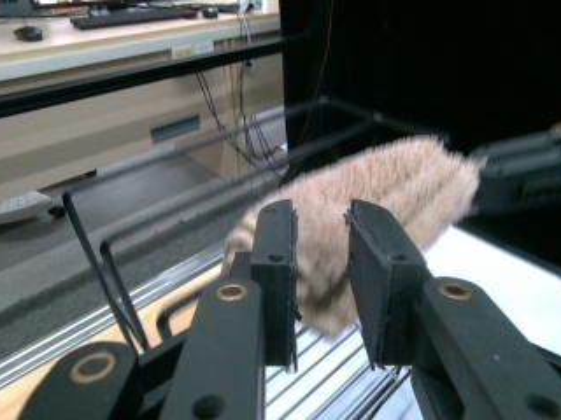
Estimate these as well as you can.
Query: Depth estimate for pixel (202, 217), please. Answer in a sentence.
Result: The distance from the camera to pixel (202, 217) comes out to 162.6 centimeters.
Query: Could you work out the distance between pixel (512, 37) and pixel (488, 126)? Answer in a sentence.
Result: Measured in 3D, the distance from pixel (512, 37) to pixel (488, 126) is 26.2 centimeters.
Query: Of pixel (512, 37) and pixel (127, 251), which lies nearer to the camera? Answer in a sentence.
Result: Comparing how far pixel (512, 37) and pixel (127, 251) are from the camera, the nearer is pixel (512, 37).
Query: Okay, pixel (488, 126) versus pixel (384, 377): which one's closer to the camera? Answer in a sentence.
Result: Out of pixel (488, 126) and pixel (384, 377), closest to the camera is pixel (384, 377).
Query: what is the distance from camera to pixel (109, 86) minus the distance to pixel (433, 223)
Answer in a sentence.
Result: The distance from the camera to pixel (109, 86) minus the distance to pixel (433, 223) comes out to 74.5 centimeters.
